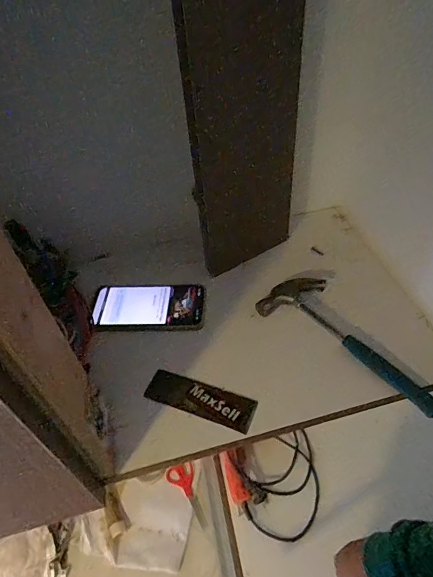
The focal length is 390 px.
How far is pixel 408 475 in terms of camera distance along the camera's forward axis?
844 millimetres

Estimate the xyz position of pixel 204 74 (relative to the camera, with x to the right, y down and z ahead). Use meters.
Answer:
(-0.015, -0.275, 0.509)

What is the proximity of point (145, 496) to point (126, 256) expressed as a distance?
0.664 meters

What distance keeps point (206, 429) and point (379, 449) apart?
609mm

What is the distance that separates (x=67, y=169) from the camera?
1.783 feet

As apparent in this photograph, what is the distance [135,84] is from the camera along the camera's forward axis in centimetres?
52.4

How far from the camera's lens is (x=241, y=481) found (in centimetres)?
91.6

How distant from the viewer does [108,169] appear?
56.0 centimetres

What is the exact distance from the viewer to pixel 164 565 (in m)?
0.867

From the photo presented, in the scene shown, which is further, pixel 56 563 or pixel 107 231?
pixel 56 563

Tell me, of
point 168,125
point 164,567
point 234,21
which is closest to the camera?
point 234,21

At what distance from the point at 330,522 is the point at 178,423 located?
56.7 centimetres

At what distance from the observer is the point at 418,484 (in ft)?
2.717

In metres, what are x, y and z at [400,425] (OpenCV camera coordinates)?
(0.402, 0.300, 0.863)

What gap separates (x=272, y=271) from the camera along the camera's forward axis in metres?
0.606

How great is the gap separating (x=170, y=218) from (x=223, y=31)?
24.7cm

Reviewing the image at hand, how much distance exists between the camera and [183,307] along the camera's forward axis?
1.835 ft

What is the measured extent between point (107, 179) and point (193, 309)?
0.726 ft

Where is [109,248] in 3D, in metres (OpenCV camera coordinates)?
(-0.158, -0.059, 0.585)

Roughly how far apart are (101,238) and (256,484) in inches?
26.76

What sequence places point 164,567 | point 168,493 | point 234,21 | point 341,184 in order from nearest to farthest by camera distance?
point 234,21 < point 341,184 < point 164,567 < point 168,493

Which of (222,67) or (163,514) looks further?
(163,514)

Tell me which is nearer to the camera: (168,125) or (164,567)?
(168,125)
